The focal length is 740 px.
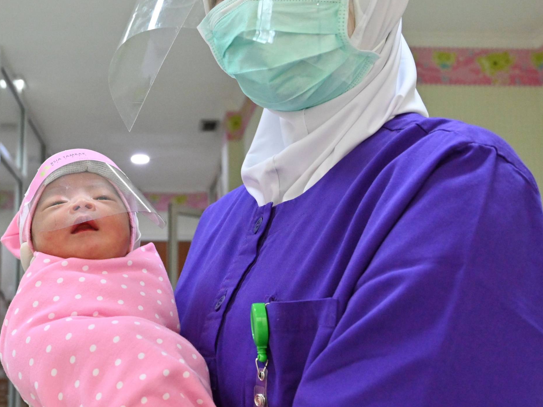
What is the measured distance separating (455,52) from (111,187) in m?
3.72

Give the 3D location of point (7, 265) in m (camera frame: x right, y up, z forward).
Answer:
(-1.53, -0.36, 4.12)

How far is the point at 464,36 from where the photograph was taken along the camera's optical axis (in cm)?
436

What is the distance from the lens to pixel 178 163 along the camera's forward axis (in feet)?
5.06

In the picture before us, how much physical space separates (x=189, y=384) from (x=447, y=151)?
0.32 metres

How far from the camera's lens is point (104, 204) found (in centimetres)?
96

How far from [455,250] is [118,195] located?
1.75 ft

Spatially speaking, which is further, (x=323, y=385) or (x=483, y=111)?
(x=483, y=111)

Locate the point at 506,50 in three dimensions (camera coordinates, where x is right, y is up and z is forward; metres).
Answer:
(1.31, 0.86, 4.42)

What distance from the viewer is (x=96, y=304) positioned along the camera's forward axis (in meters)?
0.83

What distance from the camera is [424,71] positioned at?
4.35 m

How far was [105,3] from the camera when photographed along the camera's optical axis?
3.77 meters

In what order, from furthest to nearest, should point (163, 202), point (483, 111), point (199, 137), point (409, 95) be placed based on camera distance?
point (483, 111) > point (199, 137) > point (163, 202) > point (409, 95)

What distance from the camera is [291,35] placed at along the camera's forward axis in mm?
794

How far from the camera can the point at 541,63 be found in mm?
4403

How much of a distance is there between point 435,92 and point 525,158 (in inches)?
24.0

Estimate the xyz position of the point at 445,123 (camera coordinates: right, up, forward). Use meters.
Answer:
(0.16, 0.07, 0.72)

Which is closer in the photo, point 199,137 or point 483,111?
point 199,137

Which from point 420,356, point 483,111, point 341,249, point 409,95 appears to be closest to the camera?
point 420,356

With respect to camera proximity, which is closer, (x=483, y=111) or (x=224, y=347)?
(x=224, y=347)

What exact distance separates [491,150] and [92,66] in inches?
163

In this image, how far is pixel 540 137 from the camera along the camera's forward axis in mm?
4384

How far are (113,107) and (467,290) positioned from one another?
615 mm
